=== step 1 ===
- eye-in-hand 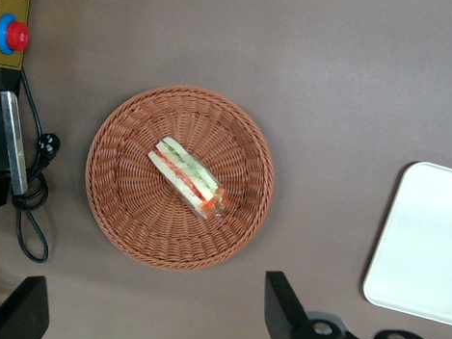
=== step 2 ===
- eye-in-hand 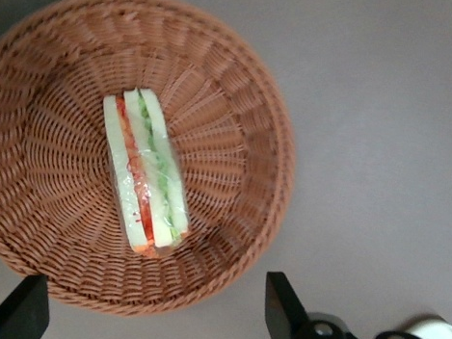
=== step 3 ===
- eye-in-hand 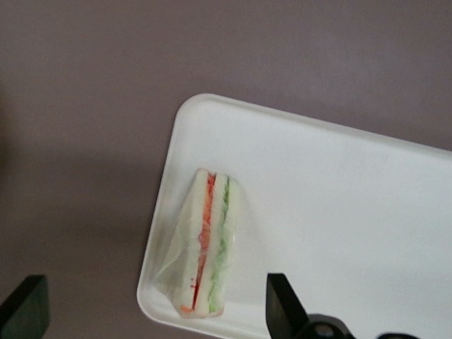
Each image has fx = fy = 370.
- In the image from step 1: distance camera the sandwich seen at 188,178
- 57 cm
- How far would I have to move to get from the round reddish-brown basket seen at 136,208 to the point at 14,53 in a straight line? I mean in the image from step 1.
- 31 cm
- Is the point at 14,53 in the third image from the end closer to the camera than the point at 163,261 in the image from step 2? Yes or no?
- No
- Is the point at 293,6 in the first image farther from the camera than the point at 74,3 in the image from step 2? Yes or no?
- Yes
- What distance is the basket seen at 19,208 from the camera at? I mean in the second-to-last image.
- 34 cm
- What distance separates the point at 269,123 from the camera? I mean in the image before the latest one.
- 33 cm
